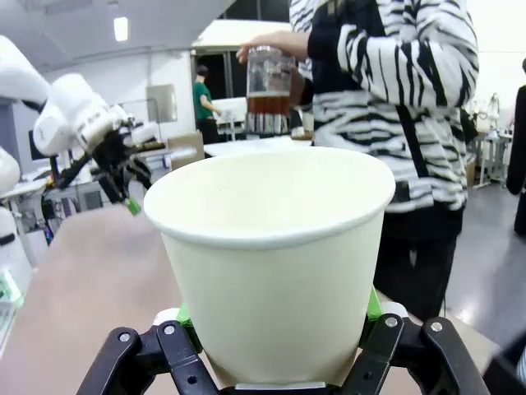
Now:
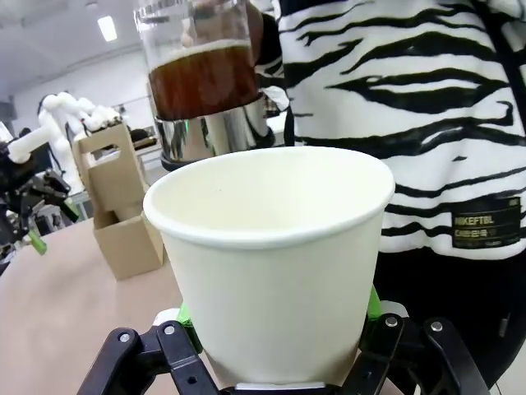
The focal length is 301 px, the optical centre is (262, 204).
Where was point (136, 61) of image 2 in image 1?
[140, 64]
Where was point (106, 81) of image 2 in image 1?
[109, 79]
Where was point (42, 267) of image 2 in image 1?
[101, 232]
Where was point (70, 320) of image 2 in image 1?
[155, 263]
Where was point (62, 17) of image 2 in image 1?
[83, 12]
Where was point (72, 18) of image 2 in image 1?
[92, 14]
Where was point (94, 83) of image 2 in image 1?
[98, 79]
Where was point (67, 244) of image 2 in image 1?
[120, 218]
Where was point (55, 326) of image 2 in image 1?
[142, 267]
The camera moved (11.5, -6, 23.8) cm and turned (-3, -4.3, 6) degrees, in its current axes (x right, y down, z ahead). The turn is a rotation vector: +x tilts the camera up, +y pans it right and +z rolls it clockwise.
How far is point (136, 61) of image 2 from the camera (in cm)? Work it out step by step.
In image 1: (140, 64)
Lens distortion: too large to triangulate
Depth by eye ≈ 528.7 cm
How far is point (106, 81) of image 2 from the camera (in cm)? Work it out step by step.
In image 1: (109, 79)
Lens distortion: too large to triangulate
Depth by eye ≈ 516.0 cm
